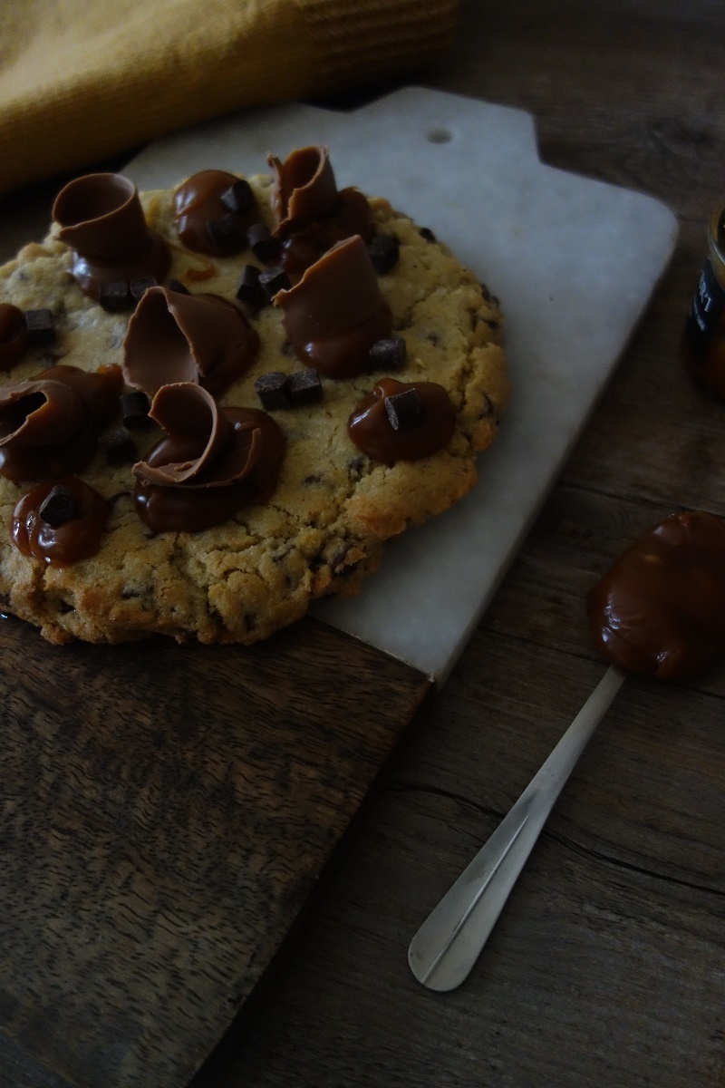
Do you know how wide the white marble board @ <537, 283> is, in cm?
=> approx. 20.1 cm
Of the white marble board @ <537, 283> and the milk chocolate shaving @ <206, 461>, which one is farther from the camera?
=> the white marble board
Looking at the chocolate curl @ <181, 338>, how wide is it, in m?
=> approx. 0.029 m
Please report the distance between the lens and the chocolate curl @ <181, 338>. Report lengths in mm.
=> approx. 412 mm
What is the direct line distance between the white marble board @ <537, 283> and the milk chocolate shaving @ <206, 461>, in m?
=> approx. 0.149 m
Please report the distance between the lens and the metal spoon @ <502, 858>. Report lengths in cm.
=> approx. 36.3 cm
